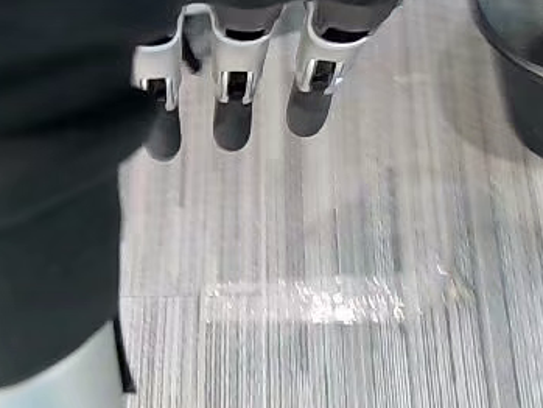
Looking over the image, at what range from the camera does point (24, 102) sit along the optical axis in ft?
0.159

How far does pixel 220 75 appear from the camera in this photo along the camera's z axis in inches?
5.85

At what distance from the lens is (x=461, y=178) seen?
58.2 centimetres

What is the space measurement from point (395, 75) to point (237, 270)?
0.340 m

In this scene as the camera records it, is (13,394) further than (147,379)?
No

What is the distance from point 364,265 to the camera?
24.04 inches

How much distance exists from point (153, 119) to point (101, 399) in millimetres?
42

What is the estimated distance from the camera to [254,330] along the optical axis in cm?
65.7

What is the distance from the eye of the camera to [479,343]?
0.550 metres

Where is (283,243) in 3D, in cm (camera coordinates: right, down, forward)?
(1.5, 5.3, 65.8)

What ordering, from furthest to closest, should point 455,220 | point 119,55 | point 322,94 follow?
1. point 455,220
2. point 322,94
3. point 119,55

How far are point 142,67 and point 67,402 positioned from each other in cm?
8.5

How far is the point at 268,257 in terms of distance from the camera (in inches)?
26.14

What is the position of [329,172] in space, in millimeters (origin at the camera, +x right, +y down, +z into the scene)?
(75, -44, 648)

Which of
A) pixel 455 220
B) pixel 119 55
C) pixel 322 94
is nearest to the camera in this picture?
pixel 119 55

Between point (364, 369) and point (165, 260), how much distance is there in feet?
1.072

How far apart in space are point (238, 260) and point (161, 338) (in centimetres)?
17.7

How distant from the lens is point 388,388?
1.900 ft

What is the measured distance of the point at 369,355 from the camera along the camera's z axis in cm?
59.2

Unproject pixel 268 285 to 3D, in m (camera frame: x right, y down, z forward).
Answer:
(-0.006, 0.110, 0.658)

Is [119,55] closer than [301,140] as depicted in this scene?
Yes

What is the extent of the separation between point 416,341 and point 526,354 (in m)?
0.104

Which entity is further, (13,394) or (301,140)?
(301,140)
